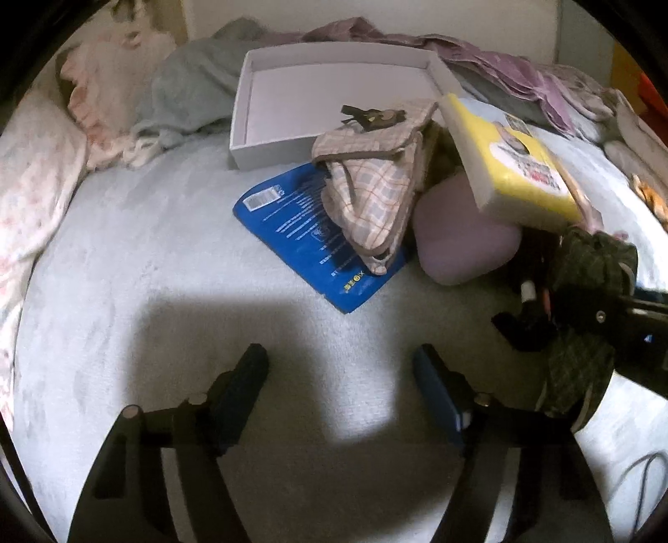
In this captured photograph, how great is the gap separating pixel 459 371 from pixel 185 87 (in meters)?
0.44

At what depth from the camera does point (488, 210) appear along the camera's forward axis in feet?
0.32

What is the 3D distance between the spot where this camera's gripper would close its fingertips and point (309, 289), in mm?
34

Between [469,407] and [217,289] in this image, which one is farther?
[217,289]

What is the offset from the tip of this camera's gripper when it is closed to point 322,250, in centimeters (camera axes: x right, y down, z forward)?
(-1.0, -5.2, 2.1)

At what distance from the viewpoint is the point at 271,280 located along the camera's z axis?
14.2cm

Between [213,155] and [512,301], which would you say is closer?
[512,301]

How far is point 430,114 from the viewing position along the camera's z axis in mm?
132

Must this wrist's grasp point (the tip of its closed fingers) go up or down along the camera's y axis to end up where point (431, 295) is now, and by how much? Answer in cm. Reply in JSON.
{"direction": "up", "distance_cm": 2.6}

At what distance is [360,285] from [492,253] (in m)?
0.07

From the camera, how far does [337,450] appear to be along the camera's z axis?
90 mm

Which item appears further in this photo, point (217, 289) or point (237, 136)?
point (237, 136)

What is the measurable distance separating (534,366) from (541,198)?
0.09 m

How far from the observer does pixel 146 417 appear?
2.43 inches

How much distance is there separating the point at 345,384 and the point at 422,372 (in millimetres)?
34

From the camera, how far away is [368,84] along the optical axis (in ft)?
0.85

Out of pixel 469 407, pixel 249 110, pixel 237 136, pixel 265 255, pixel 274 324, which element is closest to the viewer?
pixel 469 407

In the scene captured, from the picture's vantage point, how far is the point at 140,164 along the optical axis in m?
0.27

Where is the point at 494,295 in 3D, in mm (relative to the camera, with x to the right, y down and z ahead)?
(92, 9, 131)

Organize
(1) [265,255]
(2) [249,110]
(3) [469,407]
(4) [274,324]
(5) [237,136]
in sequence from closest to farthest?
(3) [469,407] < (4) [274,324] < (1) [265,255] < (5) [237,136] < (2) [249,110]

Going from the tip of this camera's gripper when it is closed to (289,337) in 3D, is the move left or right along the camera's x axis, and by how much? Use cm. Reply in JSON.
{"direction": "left", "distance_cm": 2.4}

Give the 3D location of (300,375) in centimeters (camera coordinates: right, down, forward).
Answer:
(-1.8, 4.3, 11.1)

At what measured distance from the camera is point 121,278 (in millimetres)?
147

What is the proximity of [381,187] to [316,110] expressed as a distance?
195 millimetres

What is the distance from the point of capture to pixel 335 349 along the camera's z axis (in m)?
0.12

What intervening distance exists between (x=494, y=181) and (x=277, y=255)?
12.4 centimetres

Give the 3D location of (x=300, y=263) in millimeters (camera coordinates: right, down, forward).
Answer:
(-22, -10, 146)
